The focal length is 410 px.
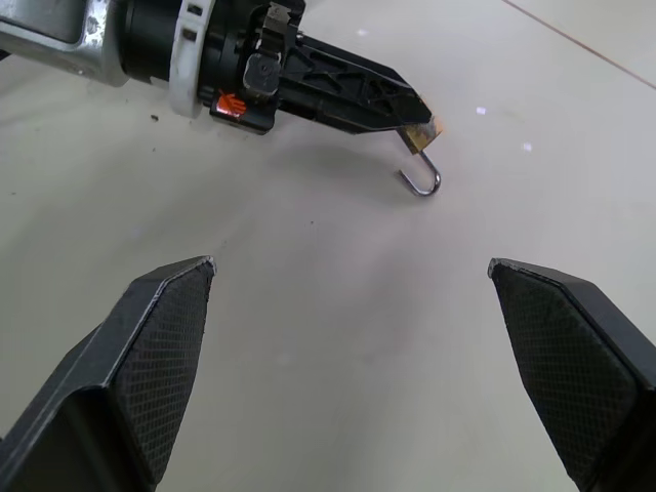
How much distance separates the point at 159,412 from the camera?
6.8 cm

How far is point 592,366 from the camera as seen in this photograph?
2.57 inches

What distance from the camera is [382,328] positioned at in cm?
16.9

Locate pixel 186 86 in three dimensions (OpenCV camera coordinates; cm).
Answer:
(-5.1, -5.9, 14.9)

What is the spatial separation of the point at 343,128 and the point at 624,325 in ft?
0.46

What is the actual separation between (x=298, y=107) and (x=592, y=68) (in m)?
0.22

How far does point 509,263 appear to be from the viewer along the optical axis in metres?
0.10

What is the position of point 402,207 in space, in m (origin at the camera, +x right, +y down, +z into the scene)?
(0.039, -0.019, 0.201)

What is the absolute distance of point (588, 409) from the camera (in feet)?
0.21

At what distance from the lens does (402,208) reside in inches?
7.89

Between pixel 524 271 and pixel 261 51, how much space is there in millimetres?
120

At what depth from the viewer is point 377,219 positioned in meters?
0.20

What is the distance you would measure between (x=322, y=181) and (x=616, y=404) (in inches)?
6.27

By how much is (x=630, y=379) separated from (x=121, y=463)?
3.04 inches

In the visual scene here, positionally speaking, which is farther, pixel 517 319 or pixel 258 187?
pixel 258 187

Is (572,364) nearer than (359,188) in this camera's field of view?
Yes

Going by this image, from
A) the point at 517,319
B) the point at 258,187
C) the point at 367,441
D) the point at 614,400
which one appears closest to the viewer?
the point at 614,400

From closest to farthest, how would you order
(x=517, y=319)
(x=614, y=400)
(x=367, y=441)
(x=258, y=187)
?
(x=614, y=400), (x=517, y=319), (x=367, y=441), (x=258, y=187)

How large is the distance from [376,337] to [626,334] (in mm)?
109

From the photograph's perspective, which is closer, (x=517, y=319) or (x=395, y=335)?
(x=517, y=319)

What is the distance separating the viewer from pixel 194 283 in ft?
0.29

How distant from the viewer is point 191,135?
0.21 m

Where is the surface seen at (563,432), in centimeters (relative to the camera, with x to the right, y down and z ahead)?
(4.3, 3.4, 7.2)
